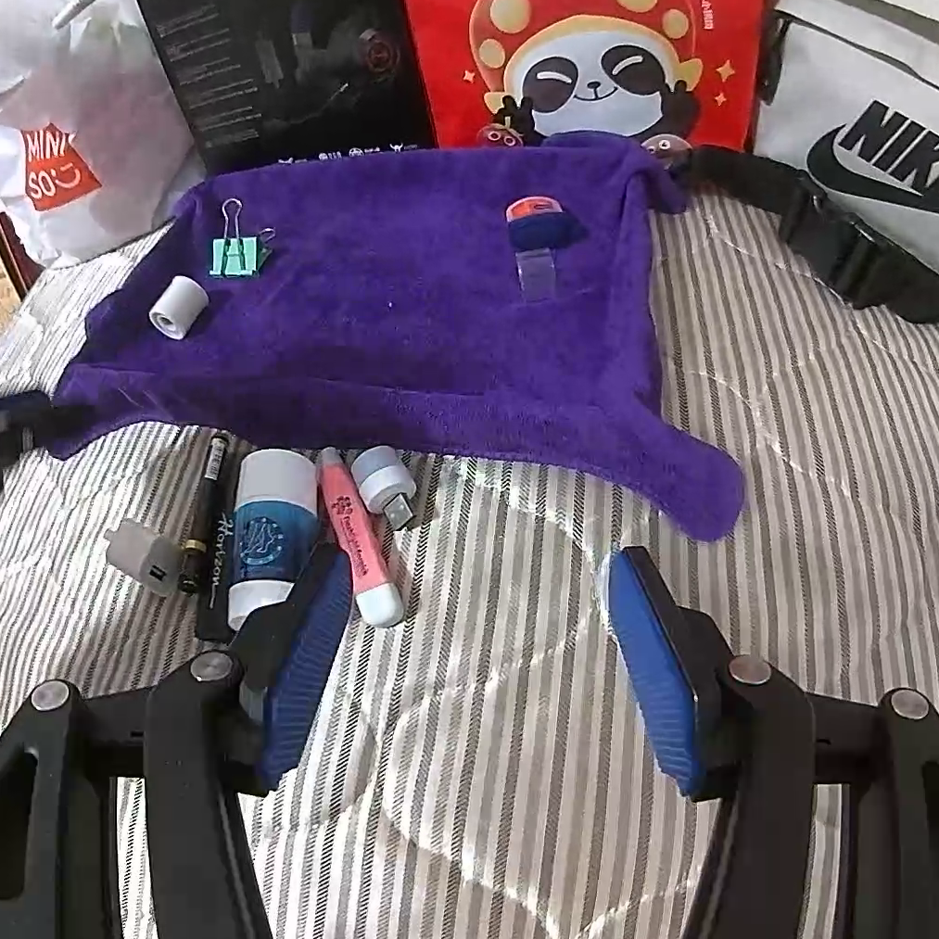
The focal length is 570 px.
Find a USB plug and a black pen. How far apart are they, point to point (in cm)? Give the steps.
USB plug: at (383, 481), depth ≈ 23.1 cm
Black pen: at (202, 533), depth ≈ 23.3 cm
Gap in the image plane ≈ 9.0 cm
Depth gap = 23.3 - 23.1 = 0.2 cm
Total distance = √(gap in the image plane² + depth gap²) = √(9.0² + 0.2²) = 9.0 cm
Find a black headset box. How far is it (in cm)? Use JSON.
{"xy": [293, 52], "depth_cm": 33.9}
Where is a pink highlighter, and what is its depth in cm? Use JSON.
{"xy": [358, 534], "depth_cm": 22.9}
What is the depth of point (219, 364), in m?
0.31
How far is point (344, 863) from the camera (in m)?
0.16
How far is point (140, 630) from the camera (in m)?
0.22
